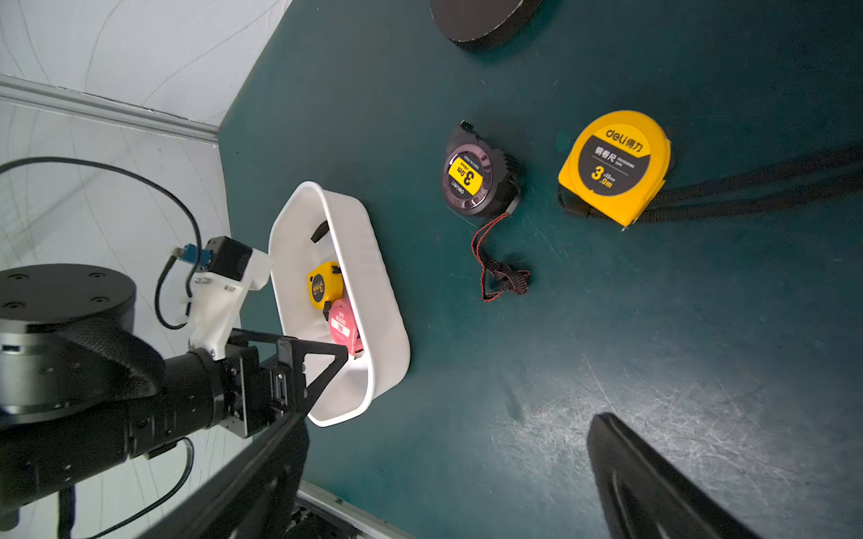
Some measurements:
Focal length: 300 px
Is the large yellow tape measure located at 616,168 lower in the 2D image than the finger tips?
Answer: No.
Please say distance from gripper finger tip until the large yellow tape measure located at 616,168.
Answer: Roughly 17.8 centimeters.
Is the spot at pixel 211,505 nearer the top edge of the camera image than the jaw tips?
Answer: No.
